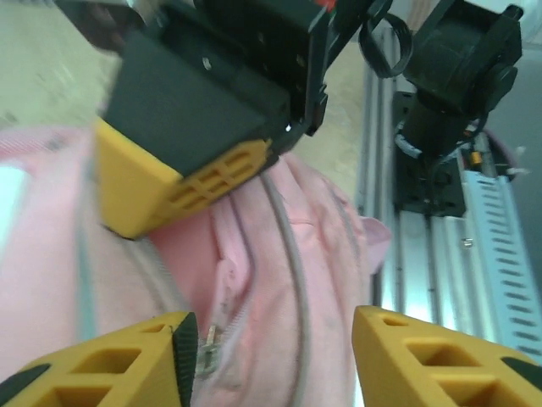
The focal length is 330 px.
(1) How far is the bag located at (272,266) beyond where the jaws currently end, along the gripper axis (m)?
Solution: 0.072 m
(2) what sideways move puts the gripper in line with the bag located at (272,266) (m)?
Solution: Right 0.001 m
